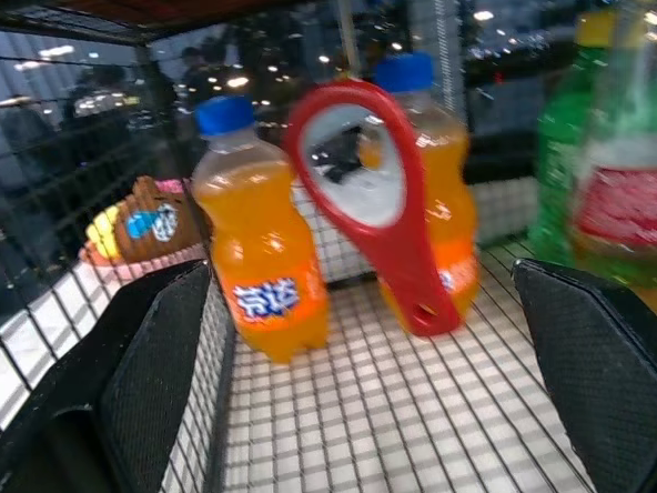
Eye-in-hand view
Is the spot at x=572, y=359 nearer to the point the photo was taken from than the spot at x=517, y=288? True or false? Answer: True
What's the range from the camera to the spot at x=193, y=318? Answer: ~3.6 inches
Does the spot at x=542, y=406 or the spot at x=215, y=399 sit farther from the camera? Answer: The spot at x=215, y=399
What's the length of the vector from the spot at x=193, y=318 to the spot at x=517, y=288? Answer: ~2.9 inches
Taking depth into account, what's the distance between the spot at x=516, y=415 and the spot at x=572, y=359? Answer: ~6.2 inches
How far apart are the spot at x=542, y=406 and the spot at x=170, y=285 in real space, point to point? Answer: ~8.1 inches
